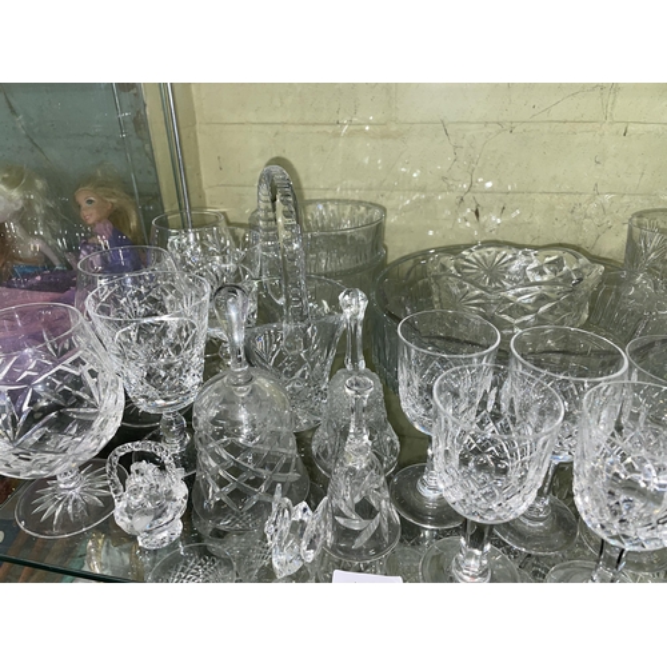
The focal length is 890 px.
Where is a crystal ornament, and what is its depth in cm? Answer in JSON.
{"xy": [290, 291], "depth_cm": 62.3}
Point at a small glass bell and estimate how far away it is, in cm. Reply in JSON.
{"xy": [243, 438], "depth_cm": 56.5}
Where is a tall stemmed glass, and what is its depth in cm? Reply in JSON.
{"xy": [571, 382], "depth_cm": 53.9}
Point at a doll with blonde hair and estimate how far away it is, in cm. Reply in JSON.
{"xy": [107, 215], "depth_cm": 72.9}
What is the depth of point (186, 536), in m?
0.566
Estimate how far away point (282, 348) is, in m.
0.624
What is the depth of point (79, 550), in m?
0.561
